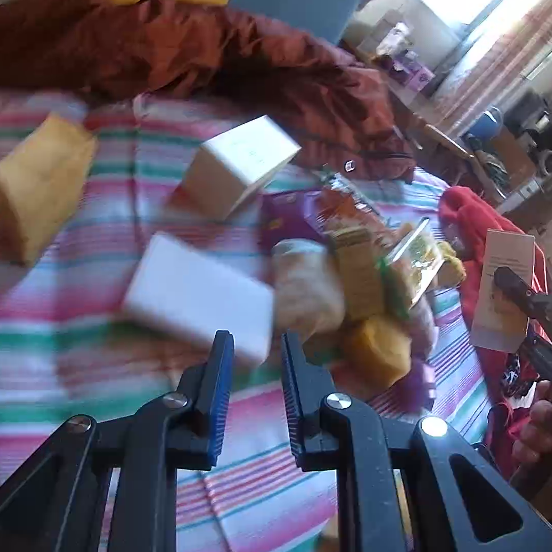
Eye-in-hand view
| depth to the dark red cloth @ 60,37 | 0.180 m |
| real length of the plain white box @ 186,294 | 0.097 m |
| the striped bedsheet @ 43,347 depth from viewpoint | 0.150 m |
